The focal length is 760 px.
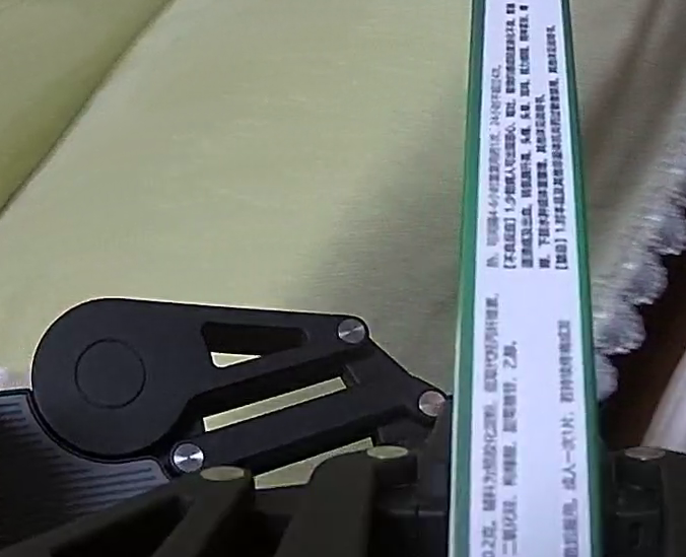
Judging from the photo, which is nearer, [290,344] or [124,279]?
[290,344]

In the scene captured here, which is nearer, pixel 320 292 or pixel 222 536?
pixel 222 536

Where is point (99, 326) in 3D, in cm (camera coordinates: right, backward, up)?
(-6.4, -19.0, -1.3)

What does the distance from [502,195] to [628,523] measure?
1.97 inches

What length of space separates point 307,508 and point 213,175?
1.463ft

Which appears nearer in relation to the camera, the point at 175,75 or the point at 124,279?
the point at 124,279

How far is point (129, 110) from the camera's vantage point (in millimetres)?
729

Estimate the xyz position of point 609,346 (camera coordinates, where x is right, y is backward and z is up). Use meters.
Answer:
(0.198, -0.538, -0.053)

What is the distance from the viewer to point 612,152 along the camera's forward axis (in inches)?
20.64

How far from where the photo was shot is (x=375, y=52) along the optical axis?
1.587ft

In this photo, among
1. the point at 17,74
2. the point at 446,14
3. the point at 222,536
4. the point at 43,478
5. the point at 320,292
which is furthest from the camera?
the point at 17,74

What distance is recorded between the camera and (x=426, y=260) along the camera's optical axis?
1.446 feet

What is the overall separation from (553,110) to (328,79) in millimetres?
401

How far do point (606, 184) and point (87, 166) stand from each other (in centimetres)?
48.6

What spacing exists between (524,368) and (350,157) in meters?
0.351

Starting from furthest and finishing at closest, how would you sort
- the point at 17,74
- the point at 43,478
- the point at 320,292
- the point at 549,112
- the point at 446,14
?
1. the point at 17,74
2. the point at 446,14
3. the point at 320,292
4. the point at 43,478
5. the point at 549,112

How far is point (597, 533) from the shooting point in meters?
0.083

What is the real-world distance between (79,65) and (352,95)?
0.511 m

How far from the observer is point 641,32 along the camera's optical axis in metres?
0.515

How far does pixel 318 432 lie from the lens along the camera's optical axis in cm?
18.4

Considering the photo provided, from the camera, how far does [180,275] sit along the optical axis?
0.461 m

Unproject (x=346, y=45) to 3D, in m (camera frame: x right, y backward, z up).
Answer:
(-0.001, -0.511, 0.162)

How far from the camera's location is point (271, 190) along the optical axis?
0.457 m
